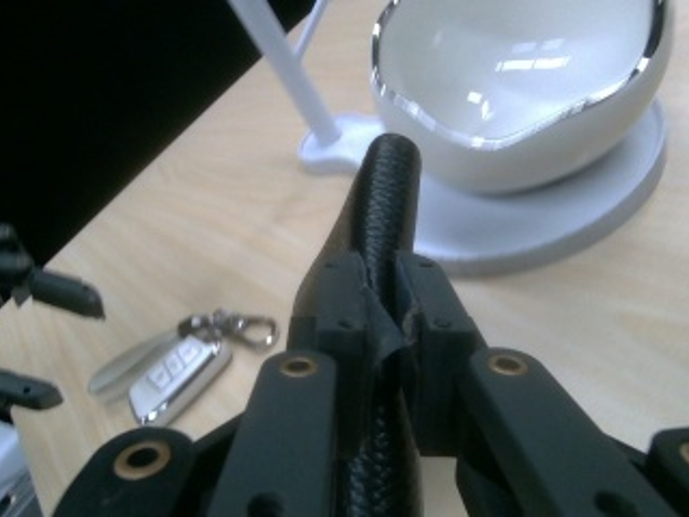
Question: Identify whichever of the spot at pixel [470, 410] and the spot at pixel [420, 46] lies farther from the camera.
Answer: spot at pixel [420, 46]

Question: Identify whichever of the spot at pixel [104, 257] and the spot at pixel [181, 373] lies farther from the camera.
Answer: spot at pixel [104, 257]

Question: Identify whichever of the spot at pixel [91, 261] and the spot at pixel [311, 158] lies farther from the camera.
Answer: spot at pixel [91, 261]

